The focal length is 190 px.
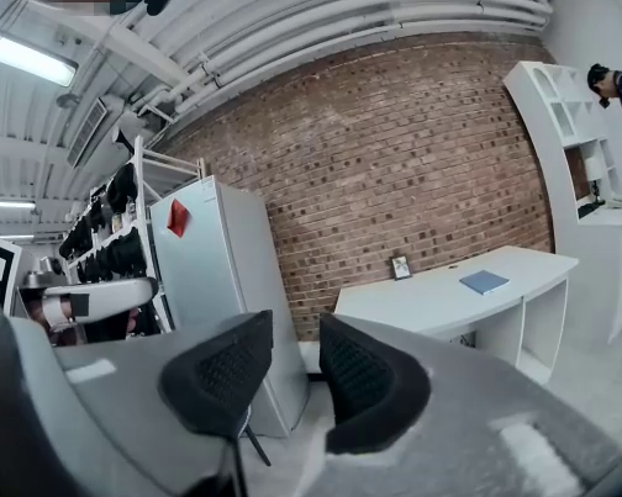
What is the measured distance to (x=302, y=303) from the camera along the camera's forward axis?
1348 mm

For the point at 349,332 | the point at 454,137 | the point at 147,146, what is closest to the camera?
the point at 349,332

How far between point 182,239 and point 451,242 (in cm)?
156.6

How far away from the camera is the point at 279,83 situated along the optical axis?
116.6cm

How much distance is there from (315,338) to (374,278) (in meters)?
0.637

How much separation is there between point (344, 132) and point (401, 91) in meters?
0.540

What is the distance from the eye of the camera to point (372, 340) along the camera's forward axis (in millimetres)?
80

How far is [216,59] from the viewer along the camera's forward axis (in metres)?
0.816

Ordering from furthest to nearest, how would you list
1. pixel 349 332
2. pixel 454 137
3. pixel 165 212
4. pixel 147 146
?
pixel 147 146
pixel 454 137
pixel 165 212
pixel 349 332

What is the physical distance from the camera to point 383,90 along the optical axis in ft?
3.304

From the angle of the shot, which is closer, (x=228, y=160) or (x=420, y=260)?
(x=420, y=260)

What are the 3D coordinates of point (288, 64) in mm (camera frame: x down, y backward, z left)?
(-1506, -1082, 166)

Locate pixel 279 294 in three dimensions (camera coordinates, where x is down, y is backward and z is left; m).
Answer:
(0.299, -1.187, 0.201)

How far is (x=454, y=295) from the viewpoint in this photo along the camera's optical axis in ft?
2.336

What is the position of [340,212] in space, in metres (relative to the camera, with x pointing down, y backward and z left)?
(-0.235, -1.204, -0.194)

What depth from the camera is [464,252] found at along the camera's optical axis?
104.8 centimetres

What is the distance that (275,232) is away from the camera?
4.350 ft

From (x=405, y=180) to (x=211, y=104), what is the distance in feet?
6.122

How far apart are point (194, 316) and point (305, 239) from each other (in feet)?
2.708

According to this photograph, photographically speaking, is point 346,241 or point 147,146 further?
point 147,146

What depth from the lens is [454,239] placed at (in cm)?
105.5

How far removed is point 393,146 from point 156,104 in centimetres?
203.8
